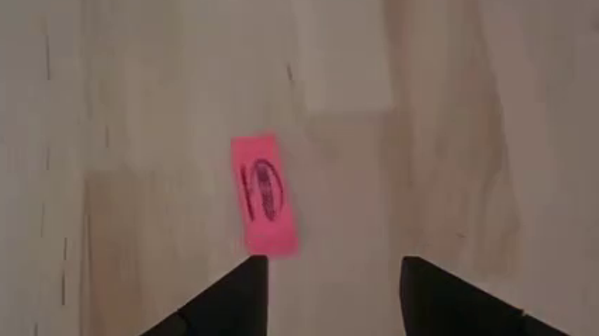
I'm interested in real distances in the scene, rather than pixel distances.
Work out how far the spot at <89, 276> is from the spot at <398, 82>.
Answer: Approximately 15.9cm.
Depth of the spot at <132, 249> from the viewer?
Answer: Approximately 18.3cm.
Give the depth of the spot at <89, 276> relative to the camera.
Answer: Approximately 17.9cm.
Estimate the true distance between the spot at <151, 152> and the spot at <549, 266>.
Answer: Approximately 18.7cm.
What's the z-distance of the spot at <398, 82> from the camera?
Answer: Approximately 21.6cm.
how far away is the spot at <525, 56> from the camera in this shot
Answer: Approximately 23.0cm.
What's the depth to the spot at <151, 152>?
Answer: Approximately 19.3cm.
